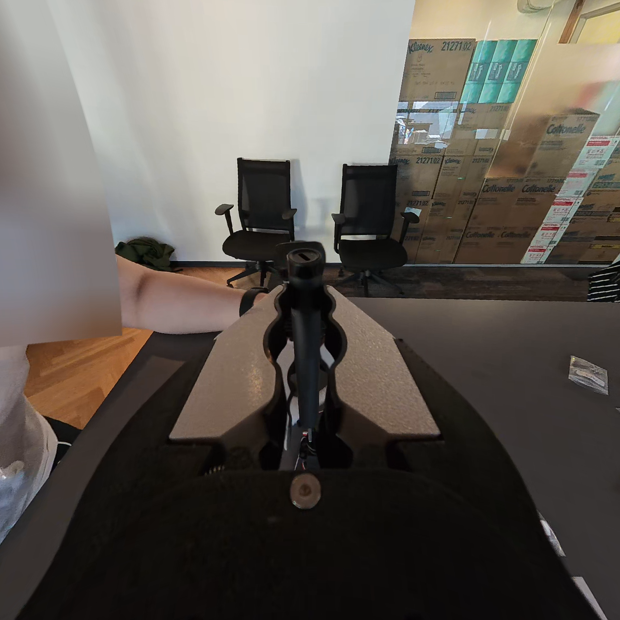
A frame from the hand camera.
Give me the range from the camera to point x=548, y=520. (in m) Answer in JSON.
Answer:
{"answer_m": 0.24}
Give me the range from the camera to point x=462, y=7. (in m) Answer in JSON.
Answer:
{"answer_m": 3.99}
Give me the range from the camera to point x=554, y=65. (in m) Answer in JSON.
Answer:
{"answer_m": 1.83}
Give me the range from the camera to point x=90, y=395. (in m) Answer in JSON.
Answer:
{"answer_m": 1.48}
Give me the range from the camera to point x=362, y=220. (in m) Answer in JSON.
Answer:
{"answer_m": 2.24}
